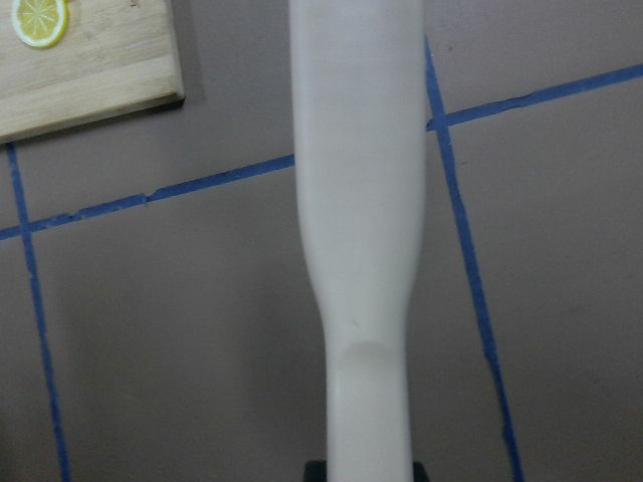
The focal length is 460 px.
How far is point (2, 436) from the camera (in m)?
0.45
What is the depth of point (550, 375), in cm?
37.0
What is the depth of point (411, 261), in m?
0.14
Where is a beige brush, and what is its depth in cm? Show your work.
Position in the image: (358, 230)
Endpoints: (303, 242), (421, 239)
Span in the image = √((421 - 303)² + (242 - 239)²) = 118 px
True span ≈ 3.5 cm
Distance = focal length × true span / span in the image = 460 × 3.5 / 118 = 13.6 cm
